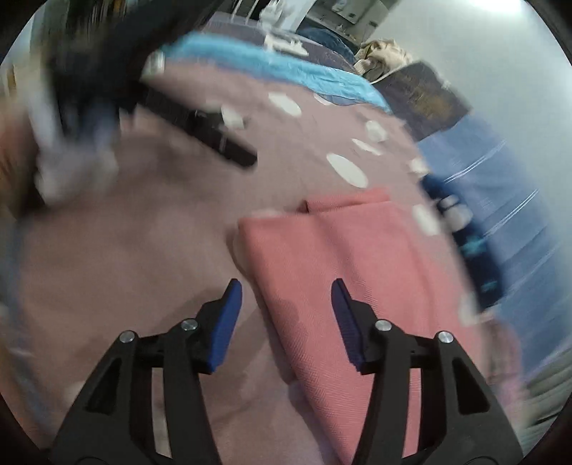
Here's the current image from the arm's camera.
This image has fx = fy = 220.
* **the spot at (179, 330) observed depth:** 69 mm
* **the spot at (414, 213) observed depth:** 337 mm
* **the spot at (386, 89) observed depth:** 980 mm
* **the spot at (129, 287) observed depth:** 104 mm
